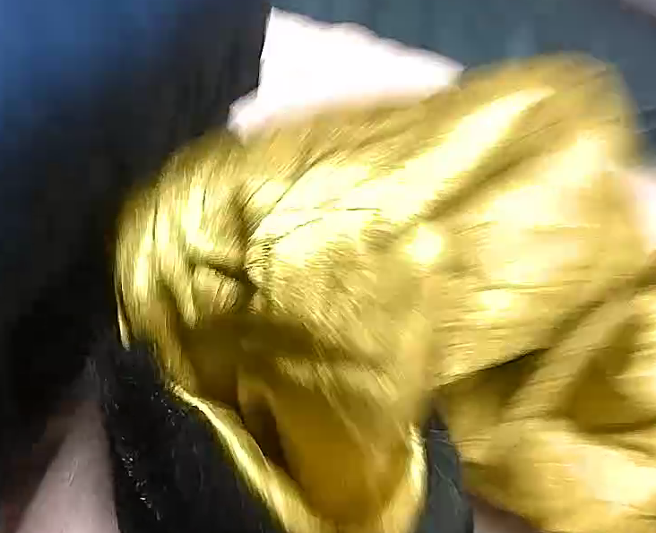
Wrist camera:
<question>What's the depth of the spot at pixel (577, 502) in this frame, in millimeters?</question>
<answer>Its depth is about 212 mm.</answer>
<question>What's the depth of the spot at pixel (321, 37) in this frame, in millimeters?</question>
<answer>Its depth is about 425 mm.</answer>
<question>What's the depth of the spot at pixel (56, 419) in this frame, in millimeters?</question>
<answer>Its depth is about 233 mm.</answer>
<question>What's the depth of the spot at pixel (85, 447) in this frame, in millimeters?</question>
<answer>Its depth is about 228 mm.</answer>
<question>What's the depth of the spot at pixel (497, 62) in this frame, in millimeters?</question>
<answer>Its depth is about 863 mm.</answer>
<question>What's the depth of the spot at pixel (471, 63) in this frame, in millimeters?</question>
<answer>Its depth is about 894 mm.</answer>
